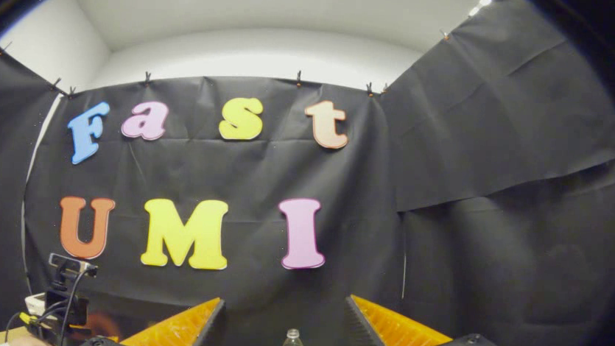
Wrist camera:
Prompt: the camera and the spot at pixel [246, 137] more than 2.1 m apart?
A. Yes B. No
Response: B

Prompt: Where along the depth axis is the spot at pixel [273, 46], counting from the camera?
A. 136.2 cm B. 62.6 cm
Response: A

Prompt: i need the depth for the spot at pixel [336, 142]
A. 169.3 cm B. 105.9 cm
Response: B

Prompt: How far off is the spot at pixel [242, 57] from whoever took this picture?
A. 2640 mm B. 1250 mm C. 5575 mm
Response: B

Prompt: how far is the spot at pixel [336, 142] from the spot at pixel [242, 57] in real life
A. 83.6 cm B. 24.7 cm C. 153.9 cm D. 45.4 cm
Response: A

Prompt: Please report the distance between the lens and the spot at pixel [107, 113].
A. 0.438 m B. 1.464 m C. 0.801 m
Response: C

